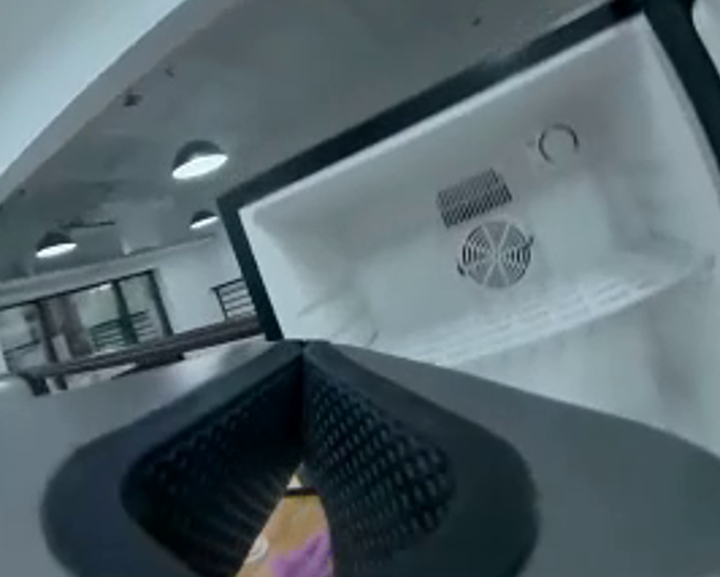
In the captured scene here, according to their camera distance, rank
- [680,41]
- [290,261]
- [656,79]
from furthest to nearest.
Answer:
1. [290,261]
2. [656,79]
3. [680,41]

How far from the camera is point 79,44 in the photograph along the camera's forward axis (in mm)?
1394

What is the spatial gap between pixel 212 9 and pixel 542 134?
1.435m

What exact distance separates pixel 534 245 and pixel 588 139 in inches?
5.55

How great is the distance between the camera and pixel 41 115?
1.598 meters

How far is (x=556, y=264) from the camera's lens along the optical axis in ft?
1.619

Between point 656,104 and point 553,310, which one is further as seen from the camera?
point 553,310

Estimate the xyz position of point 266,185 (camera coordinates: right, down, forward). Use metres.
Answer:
(-0.084, -0.090, 0.353)

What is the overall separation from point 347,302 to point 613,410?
1.222 feet

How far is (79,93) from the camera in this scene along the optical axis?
1.458 metres

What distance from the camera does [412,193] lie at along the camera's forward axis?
51.8 cm

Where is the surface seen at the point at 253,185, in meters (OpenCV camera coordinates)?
(-0.098, -0.092, 0.359)

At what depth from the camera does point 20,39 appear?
5.088 ft

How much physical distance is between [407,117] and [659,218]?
0.931 ft

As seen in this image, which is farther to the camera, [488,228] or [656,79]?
[488,228]

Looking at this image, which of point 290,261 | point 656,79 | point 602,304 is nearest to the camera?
point 656,79

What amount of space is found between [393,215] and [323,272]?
131mm

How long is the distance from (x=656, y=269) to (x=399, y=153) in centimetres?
25.9

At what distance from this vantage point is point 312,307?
0.429 m

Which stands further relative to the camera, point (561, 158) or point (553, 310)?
point (561, 158)

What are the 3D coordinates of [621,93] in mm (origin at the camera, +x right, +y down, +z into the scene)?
(242, -157, 313)

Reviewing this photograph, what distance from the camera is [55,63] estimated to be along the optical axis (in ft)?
4.872

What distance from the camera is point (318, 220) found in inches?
18.65
